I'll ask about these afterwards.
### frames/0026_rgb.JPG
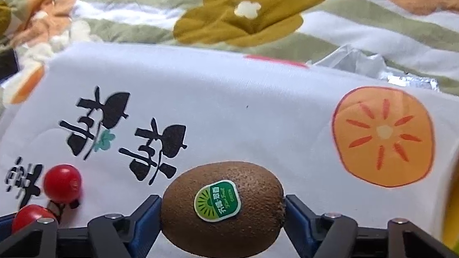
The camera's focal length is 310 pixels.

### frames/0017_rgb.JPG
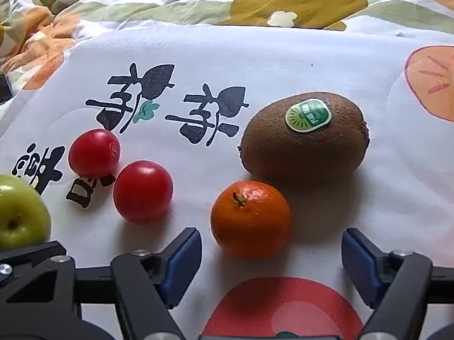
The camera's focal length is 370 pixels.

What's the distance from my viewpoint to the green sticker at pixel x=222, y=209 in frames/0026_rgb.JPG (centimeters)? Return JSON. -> {"result_cm": 11.5}
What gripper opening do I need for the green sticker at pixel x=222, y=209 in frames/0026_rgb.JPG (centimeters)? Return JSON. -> {"result_cm": 1.8}
